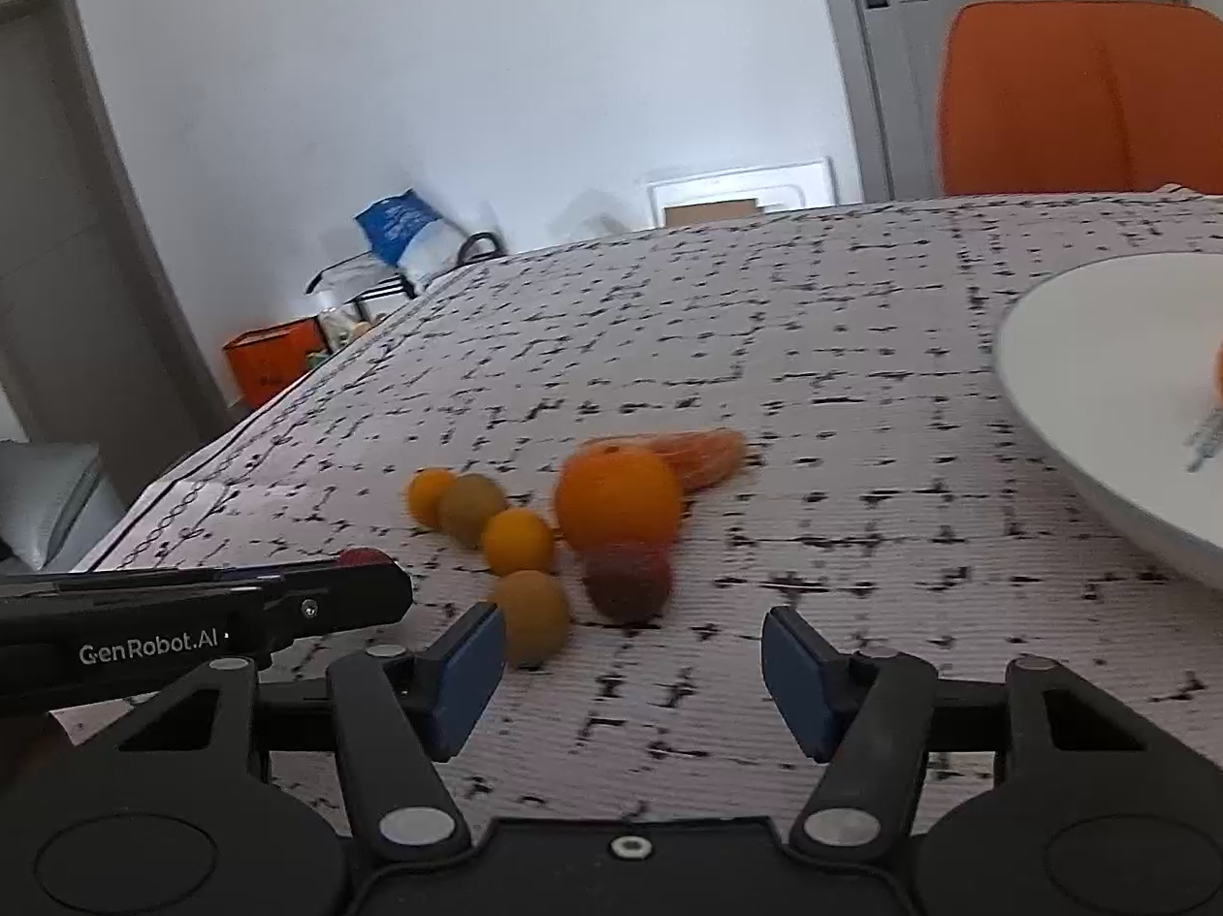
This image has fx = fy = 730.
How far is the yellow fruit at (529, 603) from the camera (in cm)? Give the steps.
Actual size ≈ 2.6 cm
Edge pixels: (520, 572), (547, 661)
Size in pixels = √((547 − 520)² + (661 − 572)²) = 93 px
Distance from the camera = focal length × actual size ÷ size in pixels = 730 × 2.6 ÷ 93 = 20.4 cm
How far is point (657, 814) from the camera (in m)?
0.149
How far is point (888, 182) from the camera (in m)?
1.552
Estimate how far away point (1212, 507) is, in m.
0.166
